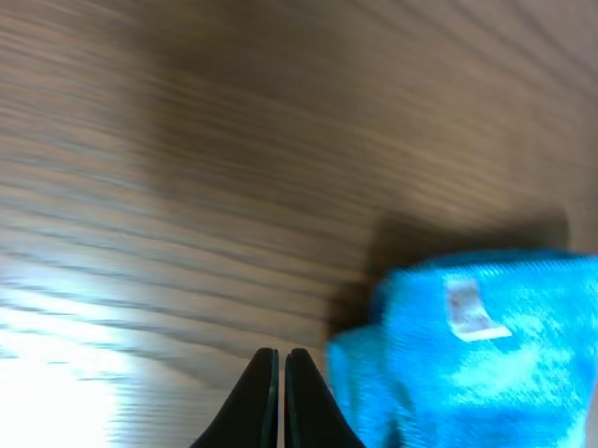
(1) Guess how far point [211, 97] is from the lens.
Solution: ~17.4 centimeters
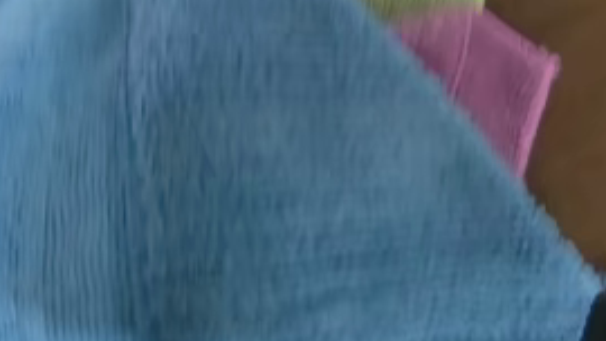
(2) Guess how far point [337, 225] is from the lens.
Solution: ~17.5 centimeters
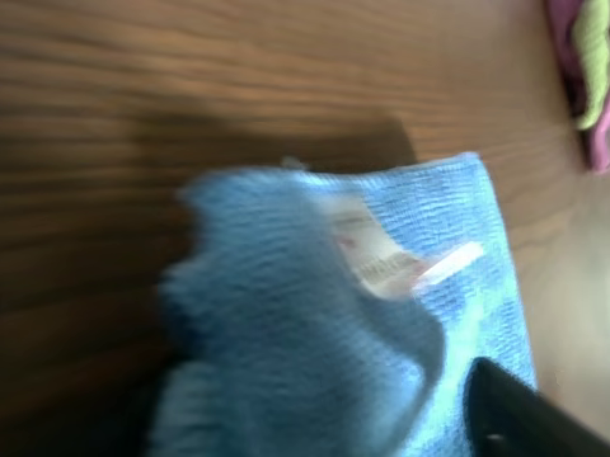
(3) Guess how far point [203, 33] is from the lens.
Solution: ~11.6 centimeters
